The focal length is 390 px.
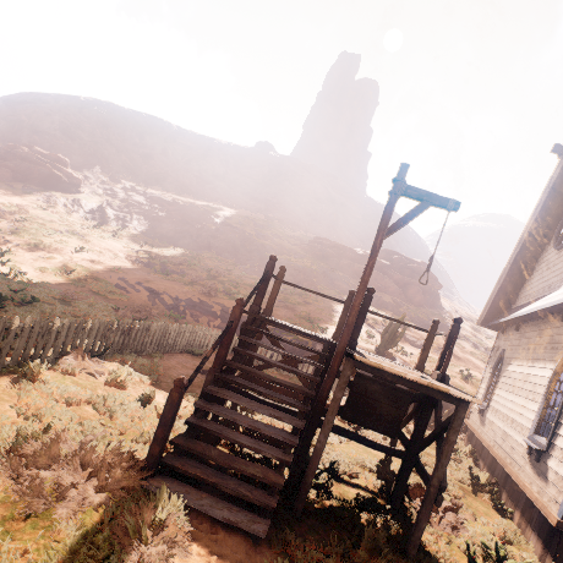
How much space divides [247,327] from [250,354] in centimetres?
66

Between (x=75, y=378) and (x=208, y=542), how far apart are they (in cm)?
522

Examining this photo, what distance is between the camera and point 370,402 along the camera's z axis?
6480mm

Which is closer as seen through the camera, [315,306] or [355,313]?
[355,313]

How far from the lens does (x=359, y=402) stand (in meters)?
6.52

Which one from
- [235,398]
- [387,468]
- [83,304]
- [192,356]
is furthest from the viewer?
[83,304]

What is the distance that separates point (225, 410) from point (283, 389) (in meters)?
3.23

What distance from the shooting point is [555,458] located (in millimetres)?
6944

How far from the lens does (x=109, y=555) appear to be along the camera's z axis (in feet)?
10.9

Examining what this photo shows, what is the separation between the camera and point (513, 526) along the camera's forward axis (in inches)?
292

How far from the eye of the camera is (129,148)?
63.9m

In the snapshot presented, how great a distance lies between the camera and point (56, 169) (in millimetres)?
43897

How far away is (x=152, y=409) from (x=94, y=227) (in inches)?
1359

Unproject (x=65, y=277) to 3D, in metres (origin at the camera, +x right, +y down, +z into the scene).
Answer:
(-11.70, -0.13, 22.04)

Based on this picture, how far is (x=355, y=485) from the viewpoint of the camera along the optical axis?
7106 mm

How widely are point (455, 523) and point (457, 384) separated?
656 inches

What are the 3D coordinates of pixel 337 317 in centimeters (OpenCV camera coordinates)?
(423, 280, 2916)

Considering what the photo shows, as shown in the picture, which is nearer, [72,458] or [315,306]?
[72,458]

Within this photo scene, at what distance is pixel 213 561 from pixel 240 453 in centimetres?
259

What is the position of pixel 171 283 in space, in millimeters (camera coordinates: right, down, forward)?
(-7181, 230, 26361)

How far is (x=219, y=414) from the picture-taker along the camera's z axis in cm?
544

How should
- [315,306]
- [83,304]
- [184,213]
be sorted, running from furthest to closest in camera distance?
[184,213] → [315,306] → [83,304]

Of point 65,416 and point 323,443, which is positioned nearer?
point 323,443
